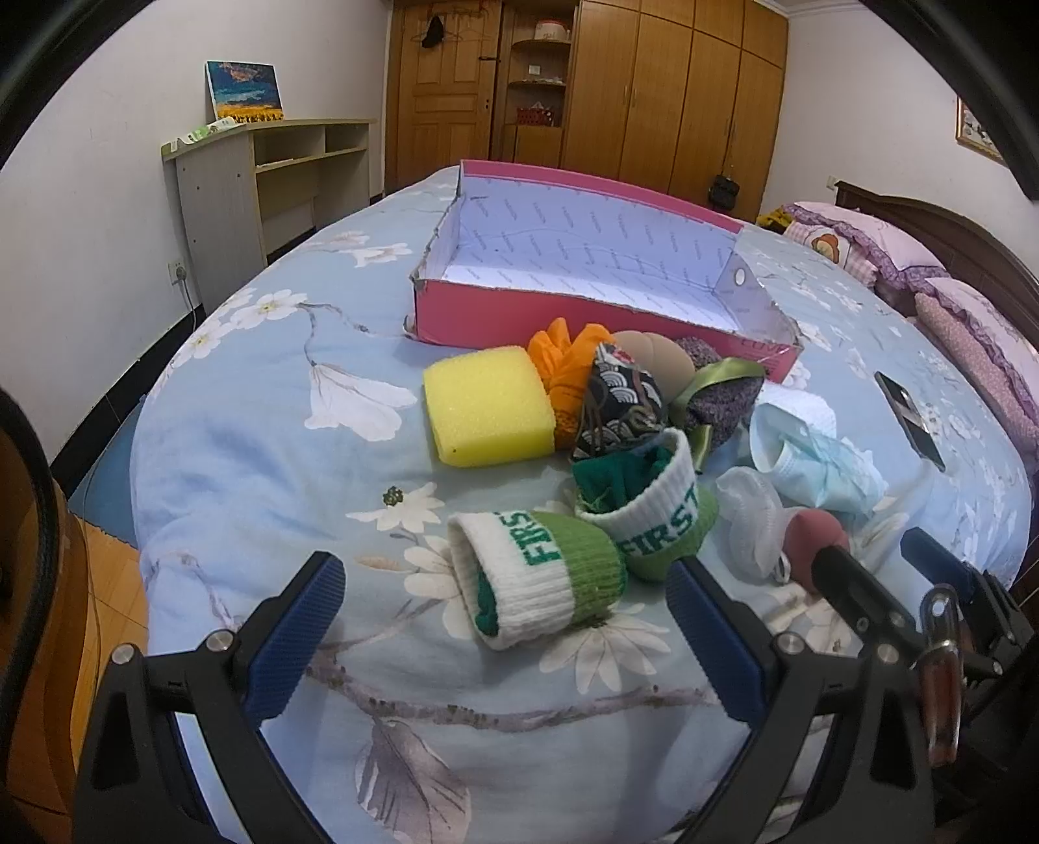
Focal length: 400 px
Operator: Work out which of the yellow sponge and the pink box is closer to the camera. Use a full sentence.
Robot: Of the yellow sponge and the pink box, the one in front from the camera's view is the yellow sponge.
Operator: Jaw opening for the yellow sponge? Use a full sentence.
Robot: Width-wise, the yellow sponge comes in at 5.6 centimeters.
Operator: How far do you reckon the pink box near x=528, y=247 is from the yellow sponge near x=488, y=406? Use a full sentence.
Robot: The segment joining the pink box near x=528, y=247 and the yellow sponge near x=488, y=406 has a length of 24.3 centimeters.
